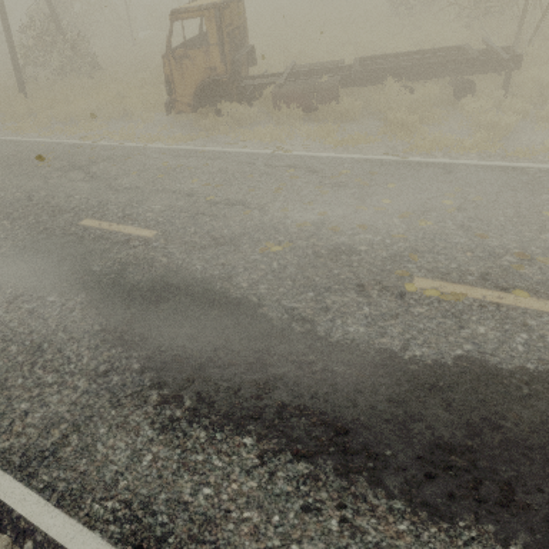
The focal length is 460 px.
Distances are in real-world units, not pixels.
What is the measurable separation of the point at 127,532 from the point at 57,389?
167 cm

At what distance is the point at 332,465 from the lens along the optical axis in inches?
130

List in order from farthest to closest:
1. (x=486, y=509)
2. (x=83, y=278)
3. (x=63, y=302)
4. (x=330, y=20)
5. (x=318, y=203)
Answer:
1. (x=330, y=20)
2. (x=318, y=203)
3. (x=83, y=278)
4. (x=63, y=302)
5. (x=486, y=509)

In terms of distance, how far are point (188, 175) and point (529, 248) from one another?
5.41 m

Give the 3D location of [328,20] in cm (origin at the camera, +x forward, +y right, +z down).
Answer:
(2164, 220, -1123)

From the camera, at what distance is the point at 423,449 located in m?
3.37

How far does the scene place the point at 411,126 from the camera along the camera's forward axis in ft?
31.4

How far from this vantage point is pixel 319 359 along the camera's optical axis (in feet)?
13.6

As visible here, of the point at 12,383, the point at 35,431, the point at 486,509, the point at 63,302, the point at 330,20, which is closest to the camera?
the point at 486,509

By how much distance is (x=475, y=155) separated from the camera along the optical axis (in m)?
8.30

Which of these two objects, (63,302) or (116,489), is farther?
(63,302)

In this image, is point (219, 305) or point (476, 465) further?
point (219, 305)

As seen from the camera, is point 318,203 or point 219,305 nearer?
point 219,305

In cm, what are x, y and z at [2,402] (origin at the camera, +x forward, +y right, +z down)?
(399, -261, 123)

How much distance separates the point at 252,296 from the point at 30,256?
3.51 m

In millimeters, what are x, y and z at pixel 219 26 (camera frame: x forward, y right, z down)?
(10399, -1289, -5469)

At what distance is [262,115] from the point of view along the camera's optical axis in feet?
38.1

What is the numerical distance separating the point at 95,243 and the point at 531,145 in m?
7.29

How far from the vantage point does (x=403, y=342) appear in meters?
4.26

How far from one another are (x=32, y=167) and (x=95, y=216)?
3823mm

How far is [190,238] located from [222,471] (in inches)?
141

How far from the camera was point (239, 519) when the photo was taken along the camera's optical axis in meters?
3.01

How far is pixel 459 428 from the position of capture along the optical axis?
11.5ft
